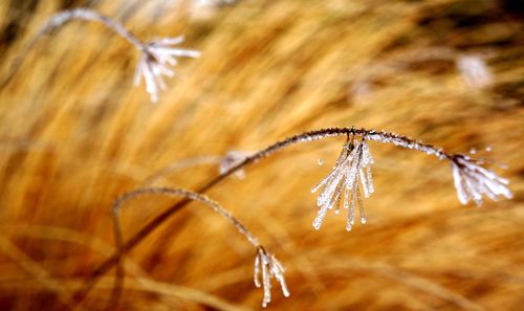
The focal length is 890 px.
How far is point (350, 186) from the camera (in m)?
0.186
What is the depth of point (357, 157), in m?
0.189
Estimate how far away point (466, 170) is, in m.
0.185
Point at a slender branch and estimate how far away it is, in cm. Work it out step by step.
Pixel: (253, 159)
Edges: (73, 297), (435, 147)
Size in the image = √((435 − 73)² + (297 − 147)²) = 392 px
True size ≈ 9.5 cm
Depth = focal length × true size / size in the image = 890 × 9.5 / 392 = 21.6 cm
